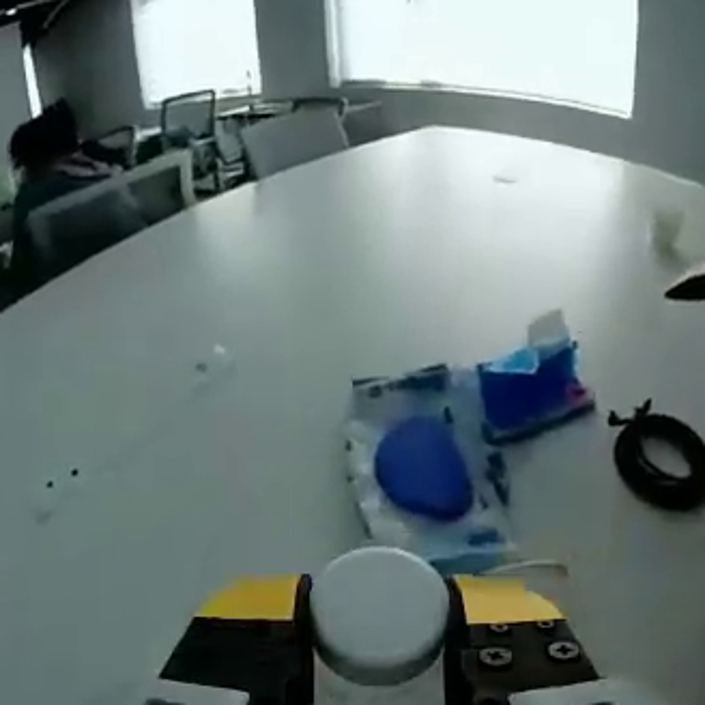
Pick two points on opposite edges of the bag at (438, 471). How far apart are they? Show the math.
Real size ≈ 13.2 cm
Edges: (352, 485), (503, 462)
Size in pixels = √((503 − 352)² + (485 − 462)²) = 153 px
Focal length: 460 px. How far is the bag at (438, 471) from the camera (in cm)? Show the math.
Distance = focal length × real size ÷ size in pixels = 460 × 13.2 ÷ 153 = 39.7 cm
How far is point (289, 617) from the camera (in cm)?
8.0
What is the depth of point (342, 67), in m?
2.575
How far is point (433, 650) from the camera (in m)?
0.082
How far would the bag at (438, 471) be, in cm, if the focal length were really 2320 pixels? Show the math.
Distance = focal length × real size ÷ size in pixels = 2320 × 13.2 ÷ 153 = 200.2 cm
